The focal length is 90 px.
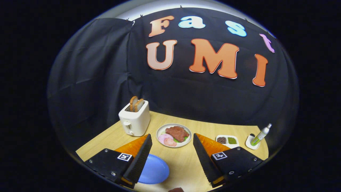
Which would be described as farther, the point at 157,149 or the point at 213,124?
the point at 213,124

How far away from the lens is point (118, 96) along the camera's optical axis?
0.794m

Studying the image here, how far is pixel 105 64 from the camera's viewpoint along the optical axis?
578 millimetres

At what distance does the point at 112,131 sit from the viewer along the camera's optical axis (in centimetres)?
43.3

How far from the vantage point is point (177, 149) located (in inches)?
14.70

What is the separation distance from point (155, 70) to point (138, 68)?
222mm

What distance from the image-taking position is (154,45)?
62.8 centimetres

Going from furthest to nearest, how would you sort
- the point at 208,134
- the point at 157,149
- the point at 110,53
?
the point at 110,53
the point at 208,134
the point at 157,149

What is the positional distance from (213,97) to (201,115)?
204 mm

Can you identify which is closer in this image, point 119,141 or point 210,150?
point 210,150

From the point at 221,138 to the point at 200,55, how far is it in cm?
64.5

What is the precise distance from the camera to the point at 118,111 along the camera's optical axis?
2.753 ft

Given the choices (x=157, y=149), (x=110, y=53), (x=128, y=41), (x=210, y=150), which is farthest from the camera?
(x=128, y=41)

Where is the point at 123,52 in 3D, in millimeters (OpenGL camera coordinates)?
(-524, 566, -682)

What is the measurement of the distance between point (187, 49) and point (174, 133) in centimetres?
66.3

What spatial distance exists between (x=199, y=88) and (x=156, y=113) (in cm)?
42.8

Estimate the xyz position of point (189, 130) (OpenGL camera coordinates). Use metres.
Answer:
(0.115, -0.231, -0.538)

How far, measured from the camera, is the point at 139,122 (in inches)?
15.86

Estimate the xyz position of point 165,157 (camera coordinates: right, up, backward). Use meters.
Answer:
(-0.035, -0.310, -0.323)

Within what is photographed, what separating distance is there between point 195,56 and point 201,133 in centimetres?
61.2

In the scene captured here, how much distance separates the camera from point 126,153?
7.4 cm

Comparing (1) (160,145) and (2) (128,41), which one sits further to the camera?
(2) (128,41)

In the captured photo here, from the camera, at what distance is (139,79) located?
0.842m
